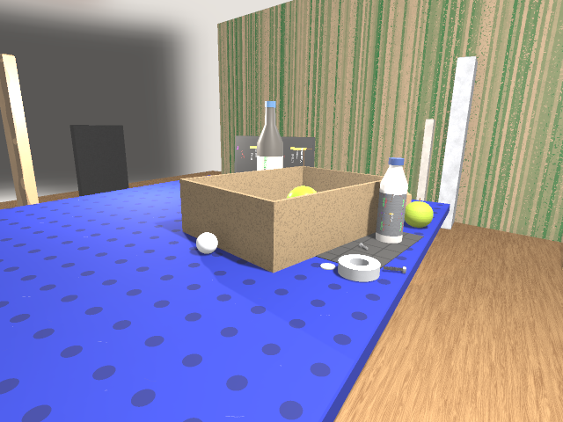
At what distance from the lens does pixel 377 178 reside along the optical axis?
0.832 meters

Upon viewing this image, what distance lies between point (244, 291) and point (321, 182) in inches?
20.89

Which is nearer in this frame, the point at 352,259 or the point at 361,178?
the point at 352,259

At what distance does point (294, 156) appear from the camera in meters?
1.280

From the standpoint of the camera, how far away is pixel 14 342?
375mm

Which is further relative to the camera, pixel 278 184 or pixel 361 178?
pixel 278 184

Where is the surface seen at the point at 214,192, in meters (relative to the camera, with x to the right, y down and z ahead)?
(-0.129, -0.034, 0.649)

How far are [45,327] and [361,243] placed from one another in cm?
52.6

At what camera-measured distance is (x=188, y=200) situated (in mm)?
724

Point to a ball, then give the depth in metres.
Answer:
(207,243), 0.618 metres

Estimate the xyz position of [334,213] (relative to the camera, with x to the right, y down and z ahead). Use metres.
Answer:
(0.102, 0.004, 0.653)

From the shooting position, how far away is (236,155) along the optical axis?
4.278ft

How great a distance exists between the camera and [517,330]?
1626mm

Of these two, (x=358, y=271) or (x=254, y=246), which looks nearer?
(x=358, y=271)

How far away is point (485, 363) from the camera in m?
1.391

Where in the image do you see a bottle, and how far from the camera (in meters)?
(391,203), 0.690 meters

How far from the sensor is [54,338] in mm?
382

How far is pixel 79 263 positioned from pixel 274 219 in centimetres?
35.0

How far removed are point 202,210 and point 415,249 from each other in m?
0.436
